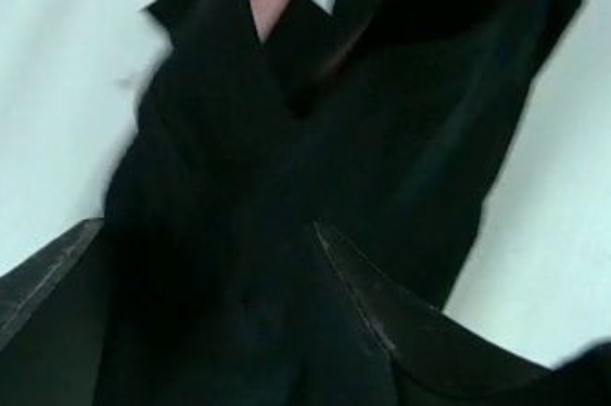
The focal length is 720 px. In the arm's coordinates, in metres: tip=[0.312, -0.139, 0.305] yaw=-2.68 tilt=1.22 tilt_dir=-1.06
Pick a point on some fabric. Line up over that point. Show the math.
Fabric: pixel (255, 149)
Going straight down, the gripper lands at: (213, 250)
Offset right in the picture: about 0.010 m
Offset up in the picture: about 0.020 m
Picture right, in the arm's axes = (cos(yaw), sin(yaw)) = (cos(-2.68), sin(-2.68)) = (-0.895, -0.445)
Picture up, in the arm's axes = (-sin(yaw), cos(yaw)) = (0.445, -0.895)
Move = offset right * picture right + offset up * picture up = 0.010 * (-0.895, -0.445) + 0.020 * (0.445, -0.895) = (0.000, -0.022) m
Target = tip + move = (0.312, -0.139) + (0.000, -0.022) = (0.312, -0.161) m
Length of the move = sqrt(0.000^2 + (-0.022)^2) = 0.022 m
Lined up before moving (within 0.02 m)? 0.022 >= 0.02, so no
